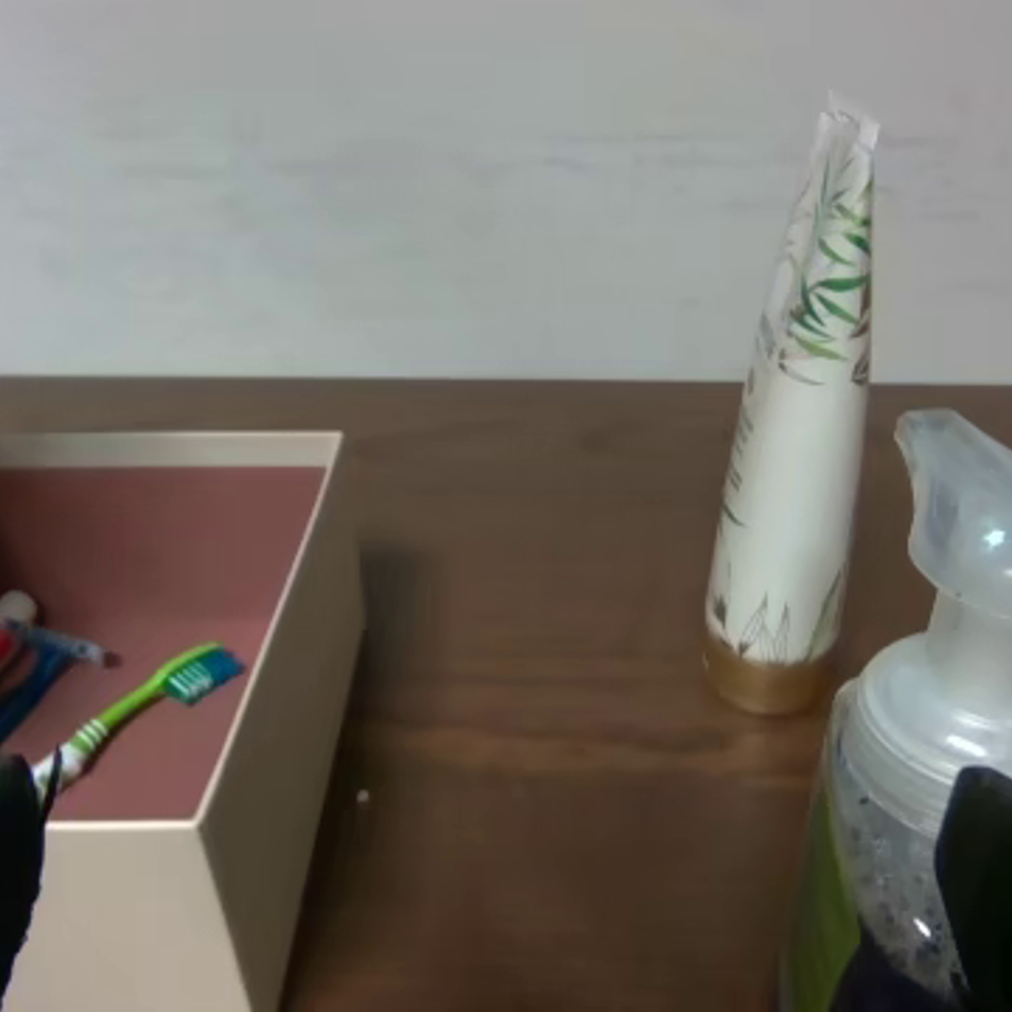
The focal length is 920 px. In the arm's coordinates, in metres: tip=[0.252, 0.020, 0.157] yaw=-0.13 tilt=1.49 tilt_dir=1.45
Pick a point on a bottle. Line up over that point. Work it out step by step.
Bottle: at (959, 701)
Where the gripper would land: below the picture
Offset right in the picture ≈ 0.081 m
Offset up in the picture ≈ 0.058 m
Picture right, in the arm's axes = (cos(yaw), sin(yaw)) = (cos(-0.13), sin(-0.13)) = (0.992, -0.130)
Picture up, in the arm's axes = (-sin(yaw), cos(yaw)) = (0.130, 0.992)
Move = offset right * picture right + offset up * picture up = 0.081 * (0.992, -0.130) + 0.058 * (0.130, 0.992) = (0.088, 0.047) m
Target = tip + move = (0.252, 0.020) + (0.088, 0.047) = (0.340, 0.067) m
Length of the move = sqrt(0.088^2 + 0.047^2) = 0.100 m
Lined up before the move (within 0.02 m)? 0.100 >= 0.02, so no
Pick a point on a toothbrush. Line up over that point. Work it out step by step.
Toothbrush: at (198, 670)
Where the gripper would land: below the picture
Offset right in the picture ≈ -0.126 m
Offset up in the picture ≈ 0.216 m
Picture right, in the arm's axes = (cos(yaw), sin(yaw)) = (cos(-0.13), sin(-0.13)) = (0.992, -0.130)
Picture up, in the arm's axes = (-sin(yaw), cos(yaw)) = (0.130, 0.992)
Move = offset right * picture right + offset up * picture up = -0.126 * (0.992, -0.130) + 0.216 * (0.130, 0.992) = (-0.097, 0.231) m
Target = tip + move = (0.252, 0.020) + (-0.097, 0.231) = (0.155, 0.251) m
Length of the move = sqrt((-0.097)^2 + 0.231^2) = 0.251 m
Lined up before the move (within 0.02 m)? 0.251 >= 0.02, so no
